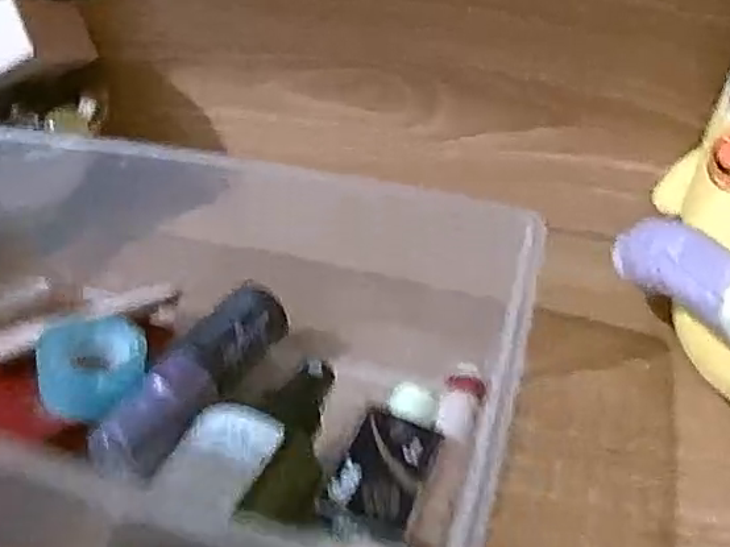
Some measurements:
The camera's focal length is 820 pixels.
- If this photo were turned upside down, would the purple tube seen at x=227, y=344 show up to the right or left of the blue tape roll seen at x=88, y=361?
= left
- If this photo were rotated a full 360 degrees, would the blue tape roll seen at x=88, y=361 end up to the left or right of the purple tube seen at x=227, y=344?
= left
